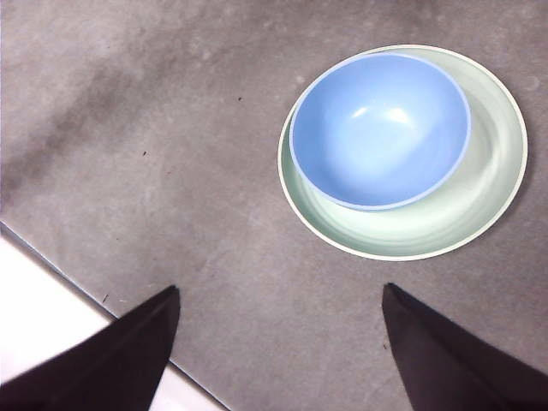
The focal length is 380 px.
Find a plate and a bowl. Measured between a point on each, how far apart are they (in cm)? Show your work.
Plate: pixel (425, 229), depth ≈ 31.8 cm
Bowl: pixel (379, 128), depth ≈ 36.9 cm
Offset across the image ≈ 9.6 cm
Depth offset = 36.9 − 31.8 = 5.1 cm
Straight-line distance = √(offset across the image² + depth offset²) = √(9.6² + 5.1²) = 10.9 cm
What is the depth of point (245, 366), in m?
0.324
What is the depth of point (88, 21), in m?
0.535
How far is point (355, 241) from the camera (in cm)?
32.8
